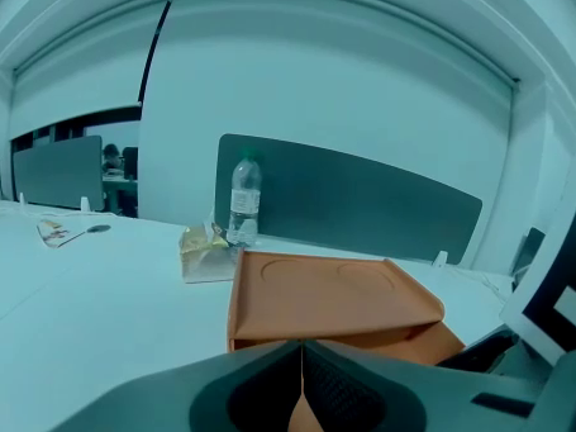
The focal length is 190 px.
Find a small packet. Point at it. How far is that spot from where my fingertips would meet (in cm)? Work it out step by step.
Where the fingertips would meet: pixel (311, 332), depth ~ 11.0 cm
Small packet: pixel (204, 259), depth ~ 29.3 cm
Forward = object depth - fingertip depth = 29.3 - 11.0 = 18.3 cm
Right of the fingertips ~ -16.0 cm
Down from the fingertips ~ -3.0 cm
Total distance = sqrt(forward**2 + right**2 + down**2) = sqrt(18.3**2 + (-16.0)**2 + (-3.0)**2) = 24.5 cm
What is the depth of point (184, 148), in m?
0.675
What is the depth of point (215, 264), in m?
0.305
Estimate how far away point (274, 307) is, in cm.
18.4
